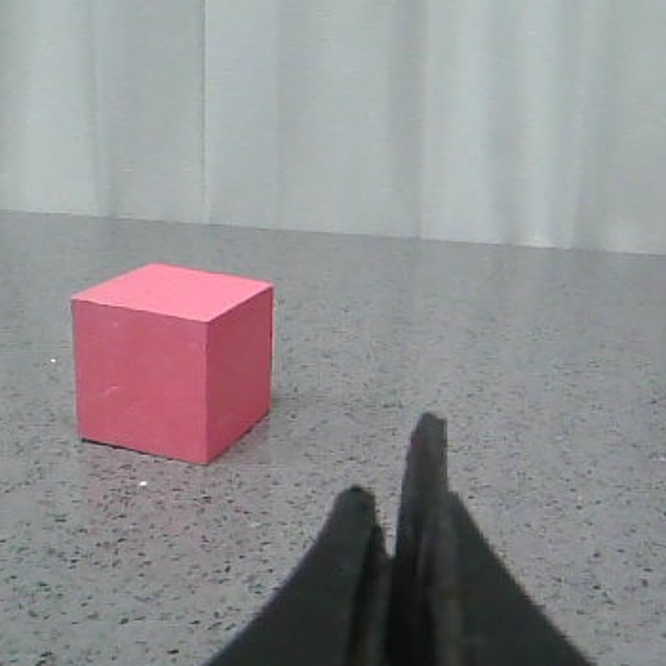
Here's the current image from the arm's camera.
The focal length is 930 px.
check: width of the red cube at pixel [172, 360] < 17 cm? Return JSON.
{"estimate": true}
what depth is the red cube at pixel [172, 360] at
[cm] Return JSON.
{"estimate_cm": 35.8}
